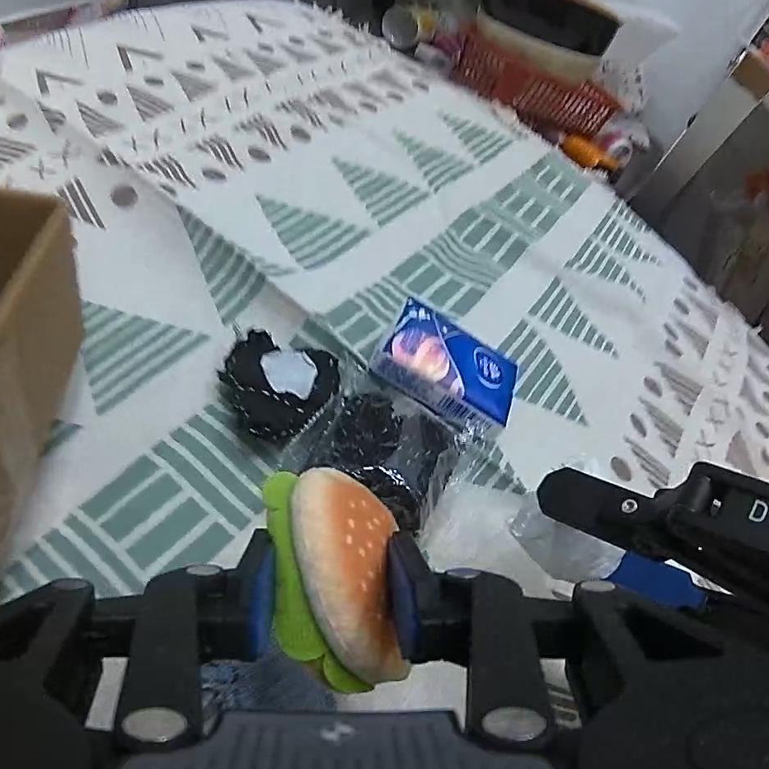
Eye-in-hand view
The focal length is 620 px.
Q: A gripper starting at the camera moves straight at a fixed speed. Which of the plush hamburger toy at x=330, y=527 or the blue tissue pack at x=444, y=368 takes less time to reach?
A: the plush hamburger toy
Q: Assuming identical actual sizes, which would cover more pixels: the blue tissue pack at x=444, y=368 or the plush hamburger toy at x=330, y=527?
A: the plush hamburger toy
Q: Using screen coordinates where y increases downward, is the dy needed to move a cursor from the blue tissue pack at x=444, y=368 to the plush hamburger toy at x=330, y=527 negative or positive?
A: positive
